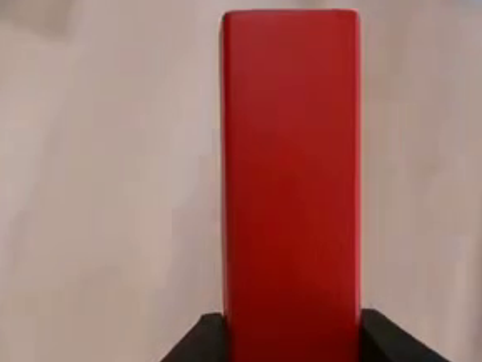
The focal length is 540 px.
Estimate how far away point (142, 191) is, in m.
0.203
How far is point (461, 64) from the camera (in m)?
0.231
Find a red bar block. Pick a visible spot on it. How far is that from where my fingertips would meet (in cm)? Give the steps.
Where the fingertips would meet: at (287, 336), depth ≈ 10.9 cm
Red bar block: at (289, 49), depth ≈ 9.2 cm
Ahead = object depth - fingertip depth = 9.2 - 10.9 = -1.7 cm
Right of the fingertips ≈ -0.1 cm
Down from the fingertips ≈ -5.2 cm
Straight-line distance = sqrt(ahead^2 + right^2 + down^2) = sqrt((-1.7)^2 + (-0.1)^2 + (-5.2)^2) = 5.5 cm
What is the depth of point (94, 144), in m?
0.201
